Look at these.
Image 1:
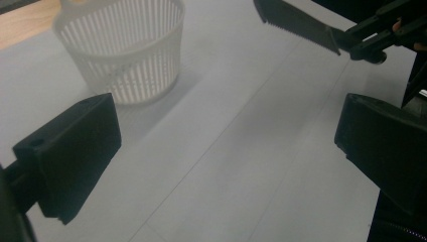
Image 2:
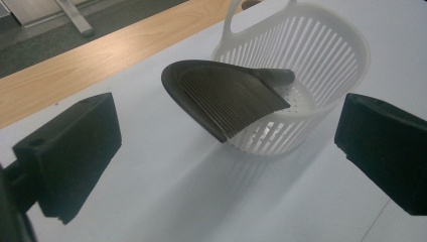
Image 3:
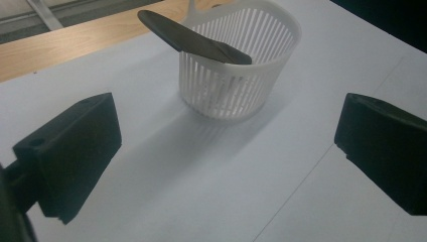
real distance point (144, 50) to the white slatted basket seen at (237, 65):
18.4 centimeters
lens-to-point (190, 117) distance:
26.0 centimeters
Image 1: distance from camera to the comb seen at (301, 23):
21.2 centimeters
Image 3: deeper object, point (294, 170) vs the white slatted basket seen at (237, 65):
Point (294, 170)
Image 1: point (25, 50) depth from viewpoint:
29.7 centimeters
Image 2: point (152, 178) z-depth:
20.6 centimeters
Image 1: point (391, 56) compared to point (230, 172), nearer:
Point (230, 172)
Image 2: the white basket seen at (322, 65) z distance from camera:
22.7 centimeters
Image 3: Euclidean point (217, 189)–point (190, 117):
8.9 centimeters
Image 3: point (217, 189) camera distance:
21.6 centimeters
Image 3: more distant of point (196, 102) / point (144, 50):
Point (144, 50)
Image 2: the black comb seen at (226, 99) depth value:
11.1 centimeters
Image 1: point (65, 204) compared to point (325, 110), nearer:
Point (65, 204)
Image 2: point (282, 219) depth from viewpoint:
19.6 centimeters
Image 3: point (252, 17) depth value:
27.4 centimeters
